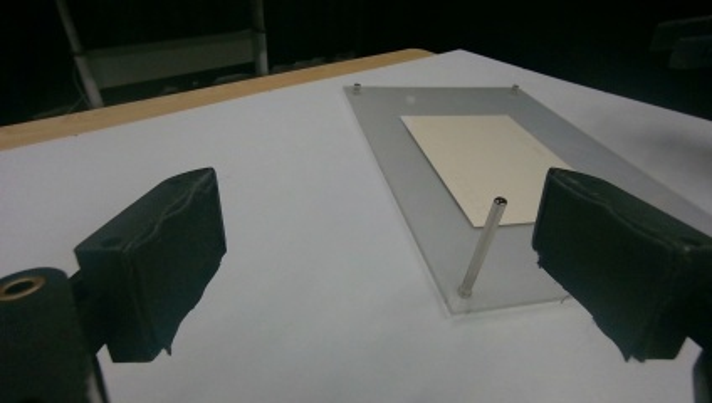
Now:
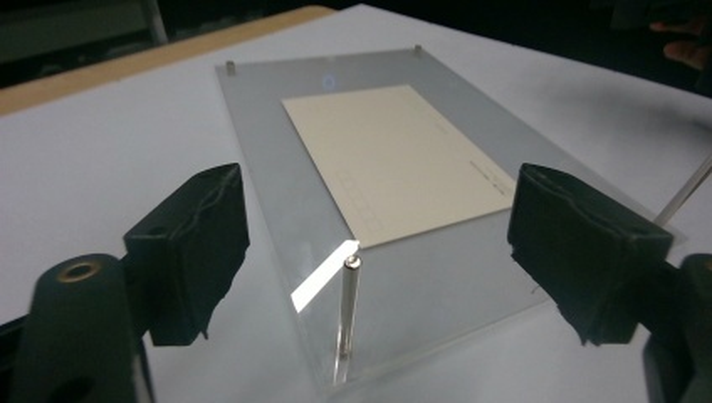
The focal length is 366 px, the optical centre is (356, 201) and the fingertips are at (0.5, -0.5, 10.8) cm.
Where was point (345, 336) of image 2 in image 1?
[470, 279]
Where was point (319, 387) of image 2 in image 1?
[445, 313]
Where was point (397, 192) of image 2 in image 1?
[502, 192]
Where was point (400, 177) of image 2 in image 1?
[504, 182]
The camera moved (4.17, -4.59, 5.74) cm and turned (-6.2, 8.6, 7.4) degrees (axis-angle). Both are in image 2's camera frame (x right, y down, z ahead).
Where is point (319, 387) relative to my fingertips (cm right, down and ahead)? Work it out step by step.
In image 1: (445, 313)
Lens distortion: small
With the camera's turn undone = (445, 313) rotated by (6.2, -8.6, -7.4) degrees = (397, 260)
Parallax in y = 260 - 387 = -127 px
Pixels from centre = 260 - 201 = 59 px
Depth = (focal length * move down - pixels from centre * move ahead) / parallax = (366 * (-4.59) - 59 * 5.74) / (-127) = (-1679.94 - 338.66) / (-127) = -2018.6 / (-127) = 15.9 cm
Right of the camera = (x - centre x) * depth / focal length = (319 - 356) * 15.9 / 366 = -1.6 cm
Down from the camera = (y - centre y) * depth / focal length = (387 - 201) * 15.9 / 366 = 8.1 cm
Offset = (right, down, depth) - fingertips = (-1.6, 8.1, 15.9) - (0.5, -0.5, 10.8) = (-2.1, 8.6, 5.1) cm
Between the fingers? no
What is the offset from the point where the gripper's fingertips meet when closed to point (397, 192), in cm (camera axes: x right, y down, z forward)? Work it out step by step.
In image 1: (502, 192)
Lens distortion: small
With the camera's turn undone = (502, 192) rotated by (6.2, -8.6, -7.4) degrees = (438, 139)
Parallax in y = 139 - 192 = -53 px
Pixels from centre = 139 - 201 = -62 px
Depth = (focal length * move down - pixels from centre * move ahead) / parallax = (366 * (-4.59) - (-62) * 5.74) / (-53) = (-1679.94 - (-355.88)) / (-53) = -1324.06 / (-53) = 25.0 cm
Right of the camera = (x - centre x) * depth / focal length = (397 - 356) * 25.0 / 366 = 2.8 cm
Down from the camera = (y - centre y) * depth / focal length = (192 - 201) * 25.0 / 366 = -0.6 cm
Offset = (right, down, depth) - fingertips = (2.8, -0.6, 25.0) - (0.5, -0.5, 10.8) = (2.3, -0.1, 14.2) cm
Between the fingers? no
